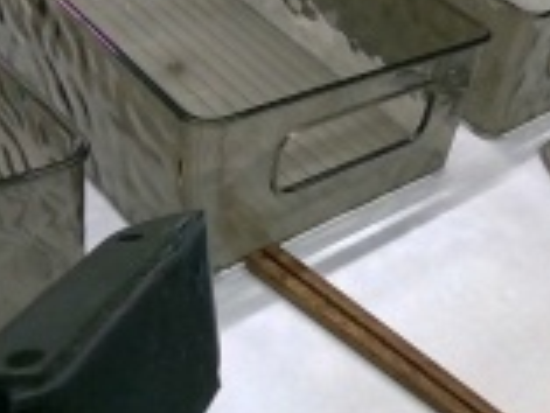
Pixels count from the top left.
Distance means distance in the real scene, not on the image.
How far would I have to move to get from pixel column 229, row 103 to pixel column 366, row 57 in a straight line? No need to be exact.
I'd say 7cm.
dist pixel column 232, row 92 to pixel column 457, row 68? No need to be exact.
I'd say 13cm.
What depth does the camera see pixel column 471, row 250 at? No need to be exact.
Estimated at 33cm.
Pixel column 401, row 225 nearer to the lens than pixel column 366, row 57?
Yes.
What's the depth of pixel column 229, row 103 in this frame? No need to be exact.
Around 39cm.
